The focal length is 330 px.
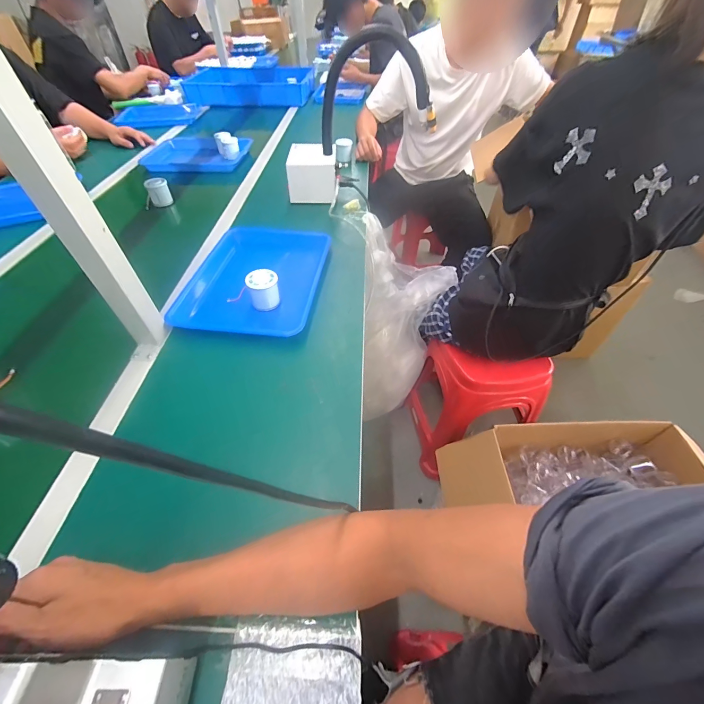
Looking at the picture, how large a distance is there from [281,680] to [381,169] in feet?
7.93

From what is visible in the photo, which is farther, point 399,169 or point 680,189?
point 399,169

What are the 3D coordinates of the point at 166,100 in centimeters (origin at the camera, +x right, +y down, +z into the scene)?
(-87.1, -118.0, 156.0)

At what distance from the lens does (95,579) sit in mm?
303

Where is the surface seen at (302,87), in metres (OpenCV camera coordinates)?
(-0.239, -1.289, 1.618)

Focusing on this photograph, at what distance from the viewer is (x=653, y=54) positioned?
0.50 meters

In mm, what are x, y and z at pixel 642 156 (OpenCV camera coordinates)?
(474, -320, 543)

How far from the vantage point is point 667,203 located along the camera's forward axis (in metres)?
0.58

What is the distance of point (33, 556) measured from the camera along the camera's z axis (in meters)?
0.38

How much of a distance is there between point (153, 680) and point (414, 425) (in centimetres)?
105.3

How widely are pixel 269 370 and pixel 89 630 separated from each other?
0.34 m

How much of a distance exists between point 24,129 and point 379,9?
2.12m

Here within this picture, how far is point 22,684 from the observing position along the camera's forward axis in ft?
0.67

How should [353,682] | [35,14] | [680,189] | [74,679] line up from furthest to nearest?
1. [35,14]
2. [680,189]
3. [353,682]
4. [74,679]

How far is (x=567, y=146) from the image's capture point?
598 mm

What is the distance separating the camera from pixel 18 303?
79.8 cm

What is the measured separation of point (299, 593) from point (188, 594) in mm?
101

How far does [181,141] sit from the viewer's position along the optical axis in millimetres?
1223

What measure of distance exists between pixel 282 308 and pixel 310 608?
47.4 centimetres

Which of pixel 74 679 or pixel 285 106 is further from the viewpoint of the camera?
pixel 285 106

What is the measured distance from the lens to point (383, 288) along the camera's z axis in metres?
0.84

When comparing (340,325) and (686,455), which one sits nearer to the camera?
(340,325)

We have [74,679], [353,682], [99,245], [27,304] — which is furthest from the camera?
[27,304]
